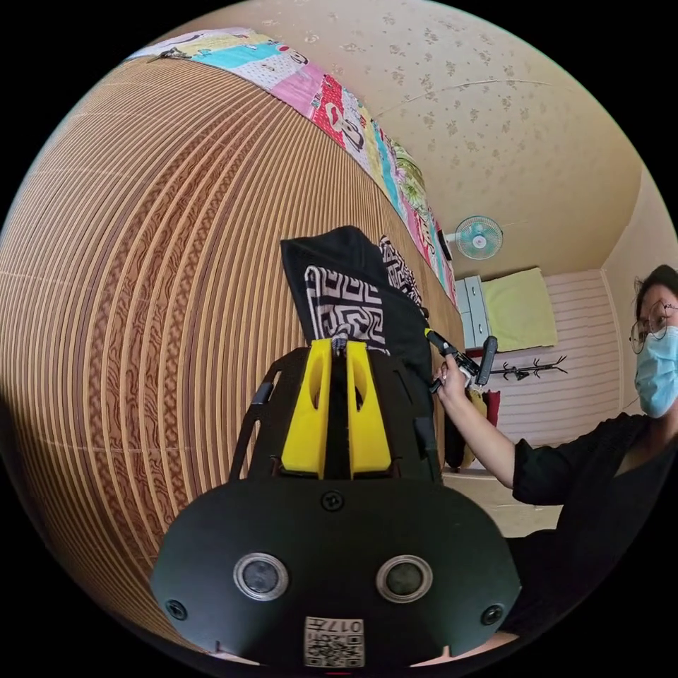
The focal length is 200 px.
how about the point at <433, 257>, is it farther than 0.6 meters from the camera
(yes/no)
yes
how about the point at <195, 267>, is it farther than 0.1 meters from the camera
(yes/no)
yes
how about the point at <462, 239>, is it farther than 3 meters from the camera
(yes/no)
no
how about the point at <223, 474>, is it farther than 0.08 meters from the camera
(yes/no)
yes
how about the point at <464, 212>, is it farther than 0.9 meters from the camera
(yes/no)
yes
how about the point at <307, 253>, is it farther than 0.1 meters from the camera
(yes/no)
yes
